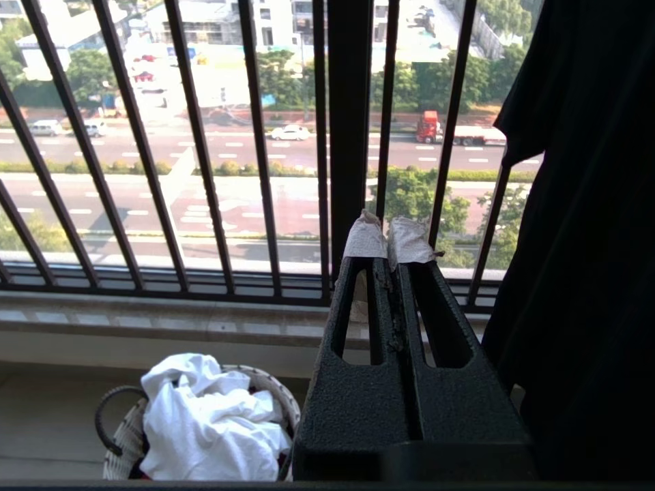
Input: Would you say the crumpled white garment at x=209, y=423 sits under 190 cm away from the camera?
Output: yes
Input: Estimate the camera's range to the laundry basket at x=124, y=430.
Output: 95.6 cm
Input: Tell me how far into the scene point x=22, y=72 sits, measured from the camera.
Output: 92.1 cm
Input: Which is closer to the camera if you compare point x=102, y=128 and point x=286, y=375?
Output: point x=102, y=128
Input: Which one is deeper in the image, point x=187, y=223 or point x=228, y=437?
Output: point x=187, y=223
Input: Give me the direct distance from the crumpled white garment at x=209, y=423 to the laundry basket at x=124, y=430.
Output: 22.5 cm
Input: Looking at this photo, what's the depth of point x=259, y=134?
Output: 93.7 cm
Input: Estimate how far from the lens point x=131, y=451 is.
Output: 95.4 cm
